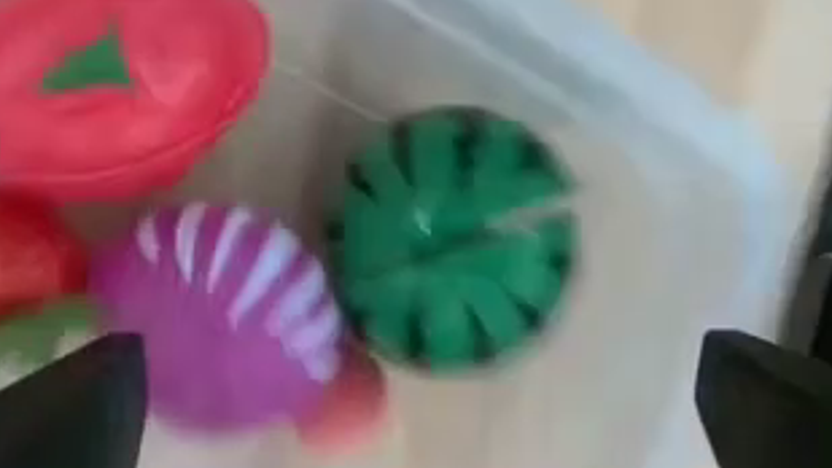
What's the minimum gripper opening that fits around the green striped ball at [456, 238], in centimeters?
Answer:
5.7
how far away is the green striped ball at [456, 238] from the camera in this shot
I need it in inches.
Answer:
7.4
